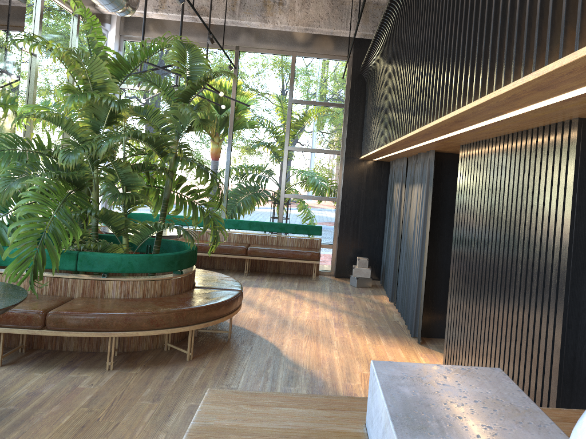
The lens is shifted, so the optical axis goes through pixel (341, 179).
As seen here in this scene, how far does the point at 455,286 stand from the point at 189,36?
6.45 metres

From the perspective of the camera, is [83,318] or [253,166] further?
[253,166]

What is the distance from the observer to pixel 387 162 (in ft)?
28.3

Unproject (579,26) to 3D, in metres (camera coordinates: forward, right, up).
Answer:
(1.54, 0.72, 0.46)

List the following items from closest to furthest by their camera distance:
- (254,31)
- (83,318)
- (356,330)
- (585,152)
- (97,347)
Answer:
(585,152) < (83,318) < (97,347) < (356,330) < (254,31)

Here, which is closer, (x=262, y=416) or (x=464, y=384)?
(x=464, y=384)

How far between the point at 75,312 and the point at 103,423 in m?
1.02

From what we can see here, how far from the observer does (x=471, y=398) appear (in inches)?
40.3

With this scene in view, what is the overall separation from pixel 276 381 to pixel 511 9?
3.22 m

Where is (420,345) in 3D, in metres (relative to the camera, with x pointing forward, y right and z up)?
(5.23, 0.82, -1.72)

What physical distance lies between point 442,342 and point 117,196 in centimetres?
355

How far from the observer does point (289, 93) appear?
8.70m

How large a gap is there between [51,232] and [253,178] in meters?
4.67

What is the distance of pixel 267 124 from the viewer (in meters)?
8.74

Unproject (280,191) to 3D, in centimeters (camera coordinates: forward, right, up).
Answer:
(875, -105, -21)

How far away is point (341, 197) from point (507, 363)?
5.64 m

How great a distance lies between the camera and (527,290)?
2916mm

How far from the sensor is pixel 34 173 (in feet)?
14.6

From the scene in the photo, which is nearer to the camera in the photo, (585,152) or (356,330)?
(585,152)

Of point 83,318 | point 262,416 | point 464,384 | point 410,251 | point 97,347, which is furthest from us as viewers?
point 410,251

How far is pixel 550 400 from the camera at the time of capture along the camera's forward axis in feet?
8.38

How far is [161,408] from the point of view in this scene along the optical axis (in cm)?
342

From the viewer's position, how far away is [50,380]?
12.2 feet
